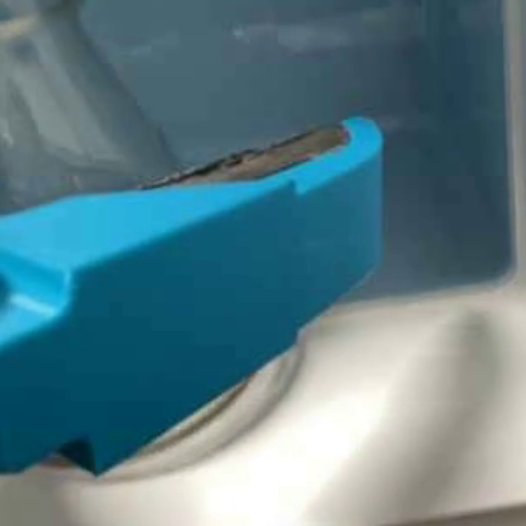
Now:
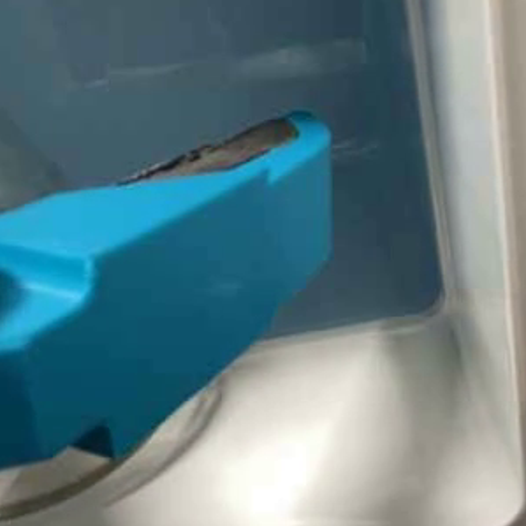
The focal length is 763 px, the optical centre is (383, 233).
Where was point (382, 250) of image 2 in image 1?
[455, 221]
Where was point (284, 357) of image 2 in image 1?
[358, 322]
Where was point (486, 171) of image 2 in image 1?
out of view
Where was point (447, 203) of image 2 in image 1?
out of view
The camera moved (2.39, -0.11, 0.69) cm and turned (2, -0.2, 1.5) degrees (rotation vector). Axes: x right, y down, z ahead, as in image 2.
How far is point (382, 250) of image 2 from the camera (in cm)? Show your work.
Match in image 1: (455, 221)
Lens distortion: small
Corrected for the turn = (455, 221) rotated by (-2, 0.2, -1.5) degrees = (458, 246)
Parallax in x = 458 − 382 = 76 px
Pixels from centre = 458 − 383 = 75 px
Depth = (focal length × move right − pixels from centre × move ahead) / parallax = (763 × 2.39 − 75 × 0.69) / 76 = (1823.57 − 51.75) / 76 = 1771.82 / 76 = 23.3 cm
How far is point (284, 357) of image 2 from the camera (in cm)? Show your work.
Match in image 1: (358, 322)
Lens distortion: small
Corrected for the turn = (358, 322) rotated by (-2, 0.2, -1.5) degrees = (363, 350)
Parallax in x = 363 − 284 = 79 px
Pixels from centre = 363 − 383 = -20 px
Depth = (focal length × move right − pixels from centre × move ahead) / parallax = (763 × 2.39 − (-20) × 0.69) / 79 = (1823.57 − (-13.8)) / 79 = 1837.37 / 79 = 23.3 cm
